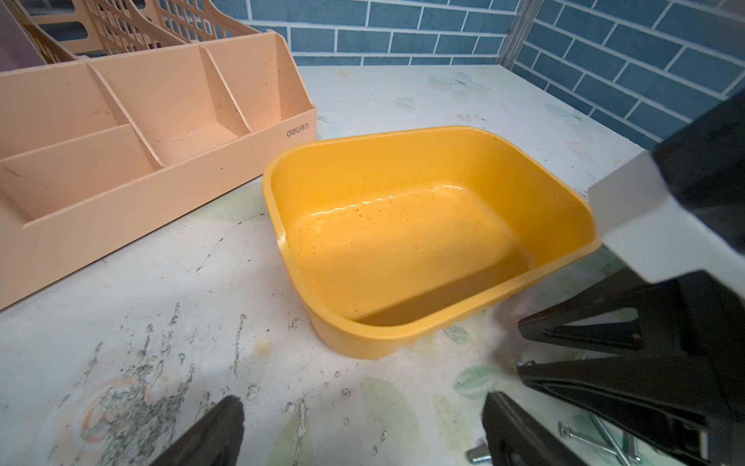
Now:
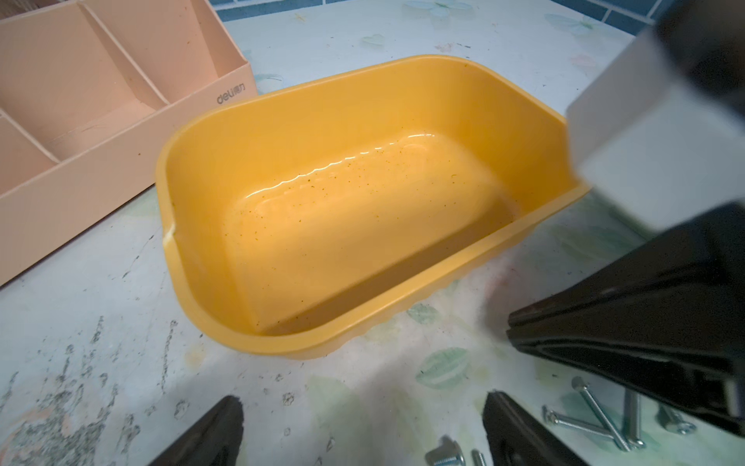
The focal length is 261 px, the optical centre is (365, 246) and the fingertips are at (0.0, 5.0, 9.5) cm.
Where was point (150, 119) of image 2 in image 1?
[238, 141]
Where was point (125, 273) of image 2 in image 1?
[198, 268]
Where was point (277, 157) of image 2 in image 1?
[336, 187]
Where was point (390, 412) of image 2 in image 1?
[433, 414]
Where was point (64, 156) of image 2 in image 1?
[168, 162]
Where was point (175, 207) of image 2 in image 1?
[281, 216]
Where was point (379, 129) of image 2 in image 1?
[417, 177]
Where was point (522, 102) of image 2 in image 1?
[539, 173]
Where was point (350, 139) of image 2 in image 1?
[395, 182]
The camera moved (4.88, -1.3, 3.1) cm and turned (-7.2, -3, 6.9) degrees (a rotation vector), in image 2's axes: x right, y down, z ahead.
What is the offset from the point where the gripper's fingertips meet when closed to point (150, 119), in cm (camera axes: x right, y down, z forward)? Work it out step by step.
Same point in image 1: (238, 141)
Lens distortion: small
Corrected for the turn = (238, 141) rotated by (7.2, 3, -6.9) degrees = (234, 120)
Shift in x = 234 - 150 = 84 px
Pixels from centre = 234 - 365 = -131 px
Depth = (focal length * move right - pixels from centre * move ahead) / shift = (261 * 4.88 - (-131) * 3.1) / 84 = (1273.68 - (-406.1)) / 84 = 1679.78 / 84 = 20.0 cm
Right of the camera ~ -16.4 cm
Down from the camera ~ -9.2 cm
From the fingertips = (right, down, depth) - fingertips = (-16.4, -9.2, 20.0) - (0.0, 5.0, 9.5) = (-16.4, -14.2, 10.5) cm
Between the fingers? no
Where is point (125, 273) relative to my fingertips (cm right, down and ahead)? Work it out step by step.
Same point in image 1: (198, 268)
Lens distortion: small
Corrected for the turn = (198, 268) rotated by (7.2, 3, -6.9) degrees = (219, 253)
Shift in x = 219 - 125 = 94 px
Pixels from centre = 219 - 365 = -146 px
Depth = (focal length * move right - pixels from centre * move ahead) / shift = (261 * 4.88 - (-146) * 3.1) / 94 = (1273.68 - (-452.6)) / 94 = 1726.28 / 94 = 18.4 cm
Right of the camera ~ -16.9 cm
Down from the camera ~ 1.7 cm
From the fingertips = (right, down, depth) - fingertips = (-16.9, 1.7, 18.4) - (0.0, 5.0, 9.5) = (-16.9, -3.3, 8.9) cm
Between the fingers? no
